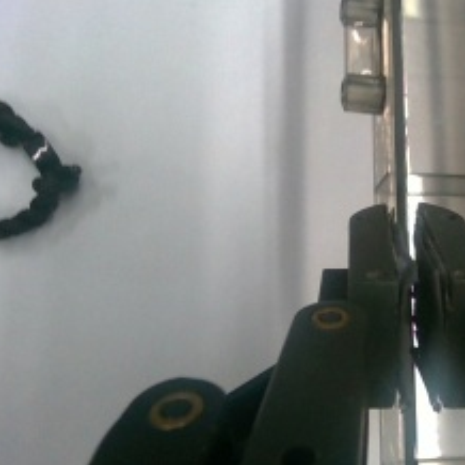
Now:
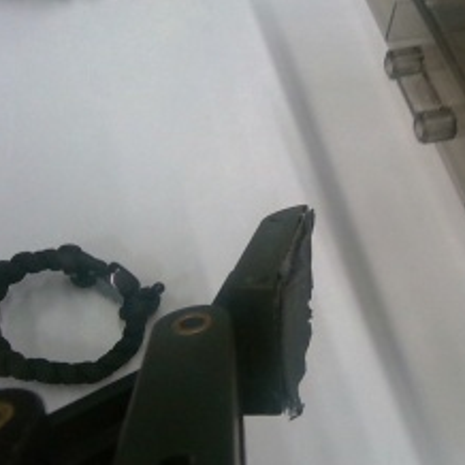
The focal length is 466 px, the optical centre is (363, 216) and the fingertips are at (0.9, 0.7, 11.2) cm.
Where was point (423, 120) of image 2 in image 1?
[349, 84]
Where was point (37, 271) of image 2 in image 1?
out of view
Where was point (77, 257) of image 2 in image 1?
[1, 116]
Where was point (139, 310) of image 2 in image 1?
[52, 185]
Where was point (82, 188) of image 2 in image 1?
[38, 46]
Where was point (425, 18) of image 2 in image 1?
out of view
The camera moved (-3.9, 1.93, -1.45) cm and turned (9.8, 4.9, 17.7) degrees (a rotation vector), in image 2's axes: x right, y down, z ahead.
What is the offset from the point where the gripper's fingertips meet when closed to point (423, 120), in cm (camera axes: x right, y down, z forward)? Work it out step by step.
In image 1: (349, 84)
Lens distortion: small
Without the rotation = (349, 84) rotated by (-9.8, -4.9, -17.7) degrees = (284, 181)
Shift in x = 284 - 423 = -139 px
Pixels from centre = 284 - 363 = -79 px
Depth = (focal length * move right - pixels from centre * move ahead) / shift = (466 * (-3.9) - (-79) * (-1.45)) / (-139) = (-1817.4 - 114.55) / (-139) = -1931.95 / (-139) = 13.9 cm
Right of the camera = (x - centre x) * depth / focal length = (423 - 363) * 13.9 / 466 = 1.8 cm
Down from the camera = (y - centre y) * depth / focal length = (120 - 216) * 13.9 / 466 = -2.9 cm
Offset = (right, down, depth) - fingertips = (1.8, -2.9, 13.9) - (0.9, 0.7, 11.2) = (0.9, -3.6, 2.7) cm
Would the fingertips close on that exact spot? no
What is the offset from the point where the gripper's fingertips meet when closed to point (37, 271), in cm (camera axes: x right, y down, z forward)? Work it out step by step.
In image 1: out of view, so can't triangulate
Estimated depth: about 16.8 cm
Right of the camera = (x - centre x) * depth / focal length = (37 - 363) * 16.8 / 466 = -11.8 cm
Down from the camera = (y - centre y) * depth / focal length = (271 - 216) * 16.8 / 466 = 2.0 cm
Offset = (right, down, depth) - fingertips = (-11.8, 2.0, 16.8) - (0.9, 0.7, 11.2) = (-12.7, 1.3, 5.6) cm
Would the fingertips close on that exact spot? no
